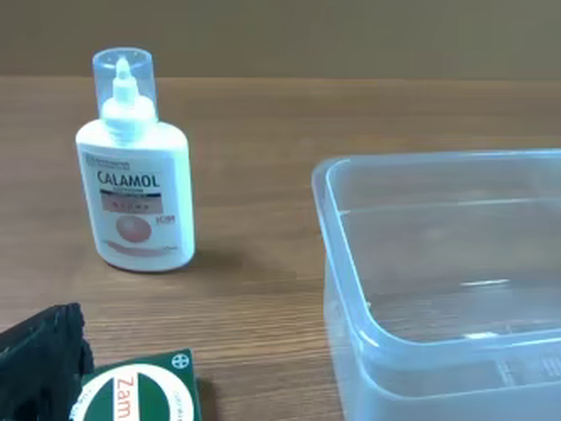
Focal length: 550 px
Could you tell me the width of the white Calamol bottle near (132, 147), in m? 0.059 meters
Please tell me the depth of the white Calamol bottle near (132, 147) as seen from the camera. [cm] 29.4 centimeters
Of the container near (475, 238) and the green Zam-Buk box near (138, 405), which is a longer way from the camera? the container
